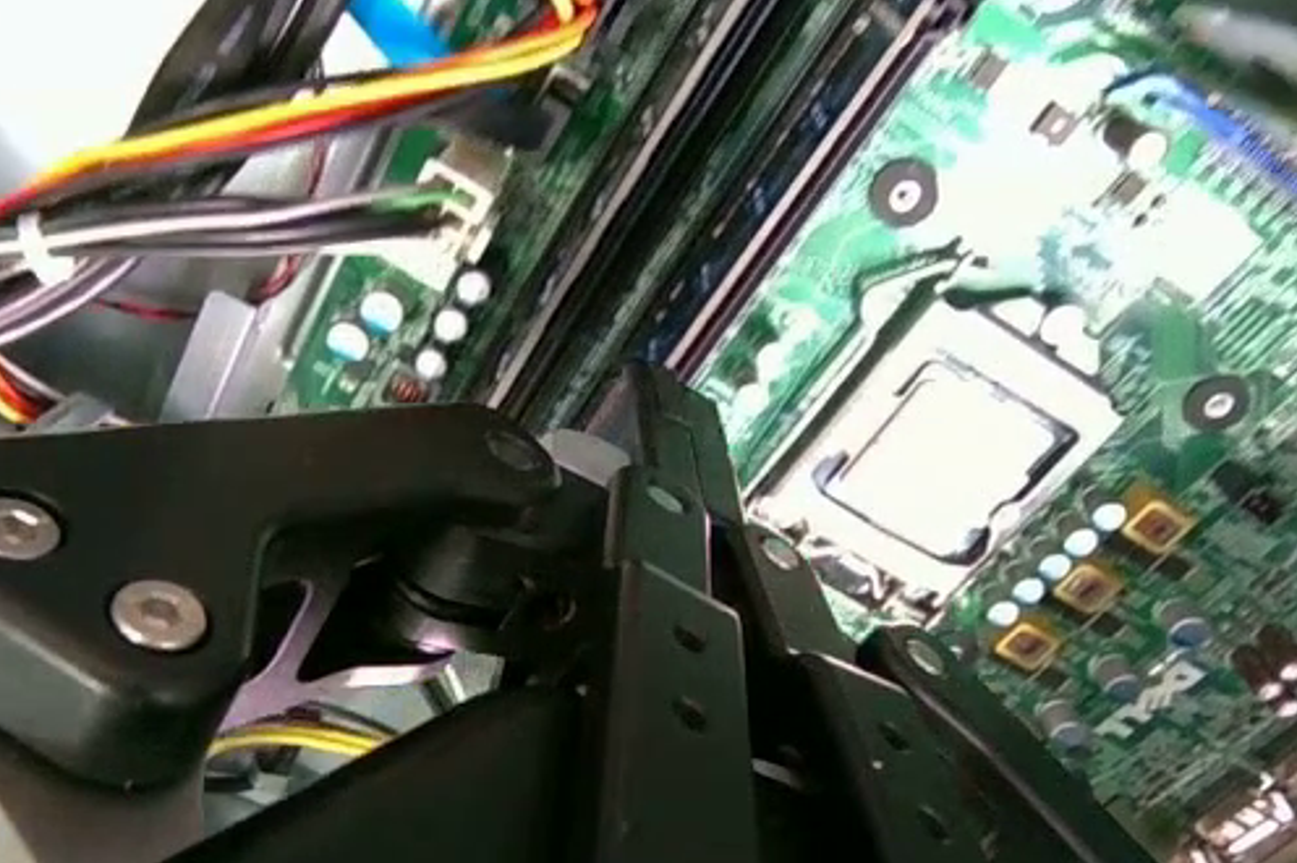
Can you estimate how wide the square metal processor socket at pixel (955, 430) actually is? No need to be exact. Around 5 centimetres, I'd say.
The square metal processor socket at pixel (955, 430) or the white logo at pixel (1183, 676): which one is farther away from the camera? The white logo lies farther out.
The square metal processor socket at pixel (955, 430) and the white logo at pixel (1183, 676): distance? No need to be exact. roughly 9 centimetres
